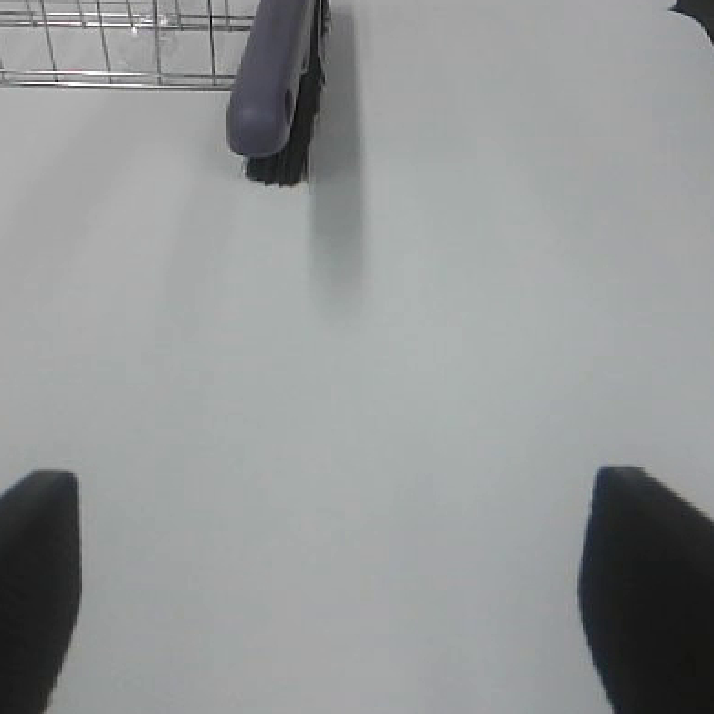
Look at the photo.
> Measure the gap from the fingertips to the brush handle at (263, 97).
32.1 centimeters
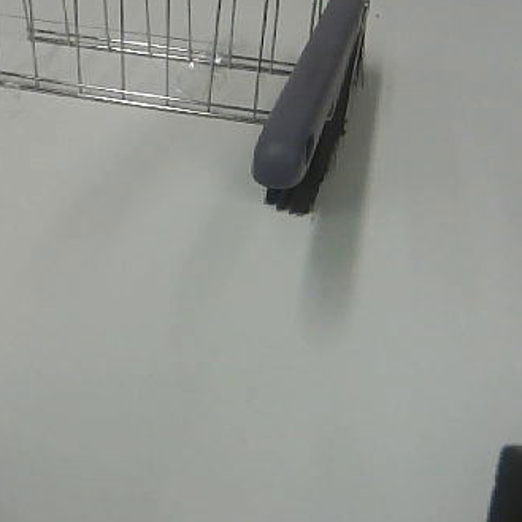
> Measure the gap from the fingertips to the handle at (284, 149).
31.3 centimeters
